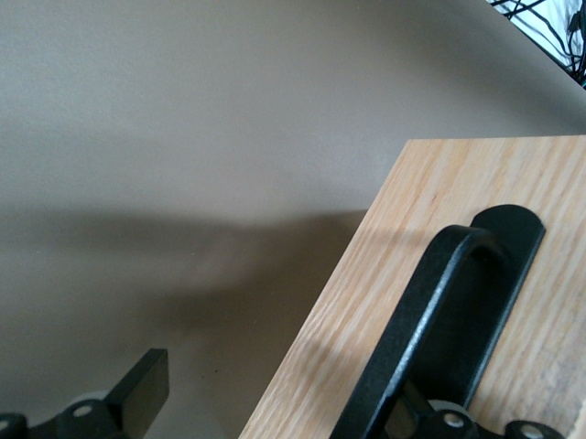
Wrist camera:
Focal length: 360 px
Looking at the image, is the black handle at <430, 320> situated on the gripper's left or right? -> right
For this image, determine the depth of the black handle at <430, 320>. -> roughly 0.123 m
